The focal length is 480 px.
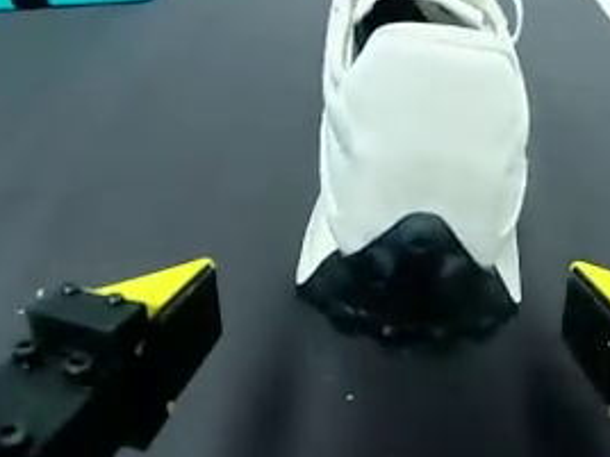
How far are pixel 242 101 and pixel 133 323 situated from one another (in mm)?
225

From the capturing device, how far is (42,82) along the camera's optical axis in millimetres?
323

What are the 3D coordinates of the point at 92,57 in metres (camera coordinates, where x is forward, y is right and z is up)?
(0.338, -0.174, 0.122)

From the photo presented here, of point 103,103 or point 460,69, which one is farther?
point 103,103

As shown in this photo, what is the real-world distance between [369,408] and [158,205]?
0.465ft

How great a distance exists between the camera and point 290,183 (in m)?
0.242

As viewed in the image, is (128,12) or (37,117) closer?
(37,117)

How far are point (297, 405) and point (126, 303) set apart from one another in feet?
0.350

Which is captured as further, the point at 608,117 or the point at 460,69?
the point at 608,117

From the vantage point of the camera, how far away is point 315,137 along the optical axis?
26.0 centimetres

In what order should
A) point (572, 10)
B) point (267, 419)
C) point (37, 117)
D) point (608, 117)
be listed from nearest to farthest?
point (267, 419), point (608, 117), point (37, 117), point (572, 10)

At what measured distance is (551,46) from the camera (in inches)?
11.65

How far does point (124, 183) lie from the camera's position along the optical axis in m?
0.251

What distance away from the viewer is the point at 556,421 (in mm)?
153

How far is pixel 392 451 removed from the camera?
15.9cm

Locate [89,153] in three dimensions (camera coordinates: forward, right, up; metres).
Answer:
(0.268, -0.131, 0.037)

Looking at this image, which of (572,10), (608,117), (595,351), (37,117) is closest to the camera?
(595,351)

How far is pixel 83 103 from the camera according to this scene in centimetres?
29.9

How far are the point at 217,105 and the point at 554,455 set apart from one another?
25.6cm

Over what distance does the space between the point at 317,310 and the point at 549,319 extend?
9.6cm

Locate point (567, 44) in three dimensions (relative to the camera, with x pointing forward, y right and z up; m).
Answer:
(0.296, 0.194, 0.130)

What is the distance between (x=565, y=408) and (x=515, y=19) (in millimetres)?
296

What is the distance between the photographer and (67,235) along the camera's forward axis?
23.2cm
